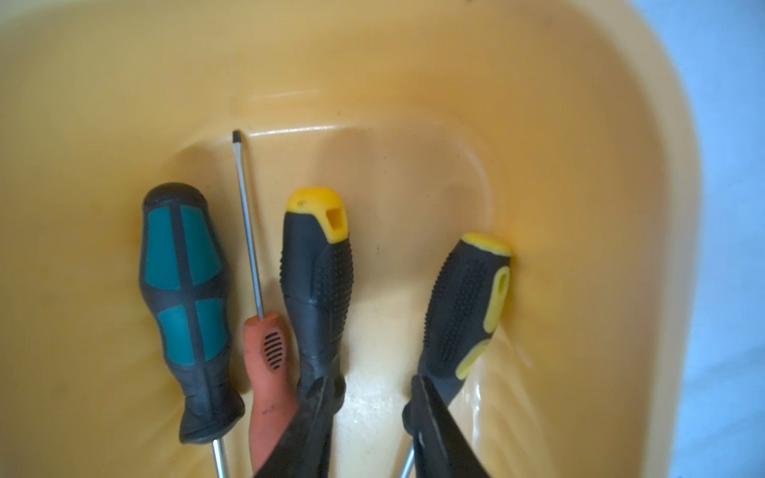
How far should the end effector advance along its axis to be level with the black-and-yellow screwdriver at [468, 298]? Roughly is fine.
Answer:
Approximately 11 millimetres.
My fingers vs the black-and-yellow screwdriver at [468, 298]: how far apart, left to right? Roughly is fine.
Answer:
32 millimetres right.
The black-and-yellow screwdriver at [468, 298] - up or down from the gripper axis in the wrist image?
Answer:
Up.
